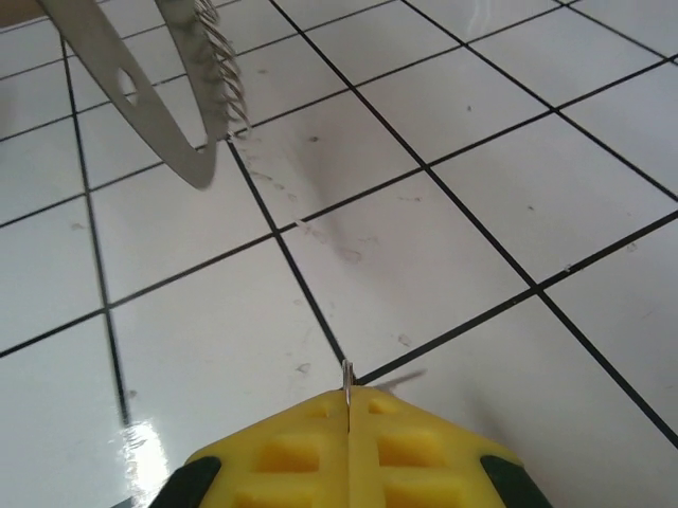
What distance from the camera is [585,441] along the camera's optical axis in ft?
0.539

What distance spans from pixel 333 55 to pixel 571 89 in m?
0.180

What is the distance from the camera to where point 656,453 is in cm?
15.9

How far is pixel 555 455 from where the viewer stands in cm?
16.3

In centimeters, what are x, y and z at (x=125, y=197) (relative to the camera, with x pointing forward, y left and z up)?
(27.2, 14.0, 4.0)

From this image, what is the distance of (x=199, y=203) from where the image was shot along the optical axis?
261 mm

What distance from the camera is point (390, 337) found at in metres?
0.198

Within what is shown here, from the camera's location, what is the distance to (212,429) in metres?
0.183

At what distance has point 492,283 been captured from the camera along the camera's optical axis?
20.8 cm

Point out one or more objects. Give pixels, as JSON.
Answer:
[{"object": "pale strap", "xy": [138, 101]}, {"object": "key", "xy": [348, 380]}]

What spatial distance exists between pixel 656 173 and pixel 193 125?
0.301m

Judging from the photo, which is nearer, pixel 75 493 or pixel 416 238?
pixel 75 493

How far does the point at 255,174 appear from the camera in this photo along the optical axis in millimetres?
271

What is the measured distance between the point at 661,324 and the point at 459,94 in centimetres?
19.1

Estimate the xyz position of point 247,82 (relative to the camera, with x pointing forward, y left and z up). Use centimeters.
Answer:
(33.2, 7.3, 14.1)

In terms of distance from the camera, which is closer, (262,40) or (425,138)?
(425,138)

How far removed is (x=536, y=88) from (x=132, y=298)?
294 mm
